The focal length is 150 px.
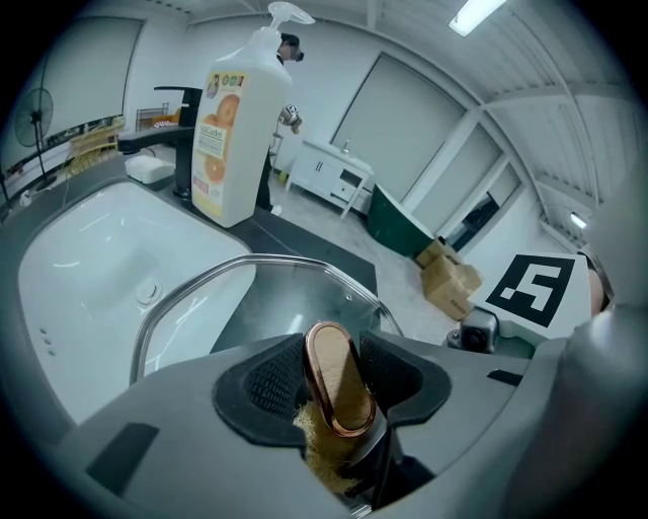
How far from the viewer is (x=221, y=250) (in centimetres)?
18.0

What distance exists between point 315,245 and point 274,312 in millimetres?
144

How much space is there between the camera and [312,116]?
1.886 metres

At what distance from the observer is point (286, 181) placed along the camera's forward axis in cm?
228.4

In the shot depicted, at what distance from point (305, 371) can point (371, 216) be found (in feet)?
8.046

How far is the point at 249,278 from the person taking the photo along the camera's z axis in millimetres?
170

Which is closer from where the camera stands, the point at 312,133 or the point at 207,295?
the point at 207,295

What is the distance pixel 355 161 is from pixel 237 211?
7.388ft

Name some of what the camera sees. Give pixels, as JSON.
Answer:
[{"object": "sink", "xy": [91, 264]}, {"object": "glass lid", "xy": [274, 304]}]

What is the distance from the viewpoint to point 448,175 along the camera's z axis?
2.106 m

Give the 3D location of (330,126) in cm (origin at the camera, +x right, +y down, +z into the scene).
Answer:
(1.4, -207.7, 197.7)

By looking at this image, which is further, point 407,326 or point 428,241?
point 428,241

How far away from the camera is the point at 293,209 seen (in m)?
1.899

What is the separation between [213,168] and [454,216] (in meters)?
3.549

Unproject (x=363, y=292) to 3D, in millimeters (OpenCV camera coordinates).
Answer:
(53, 53, 233)

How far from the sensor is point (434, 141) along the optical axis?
1888mm

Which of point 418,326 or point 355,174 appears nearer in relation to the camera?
point 418,326

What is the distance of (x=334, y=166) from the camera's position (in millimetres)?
1916
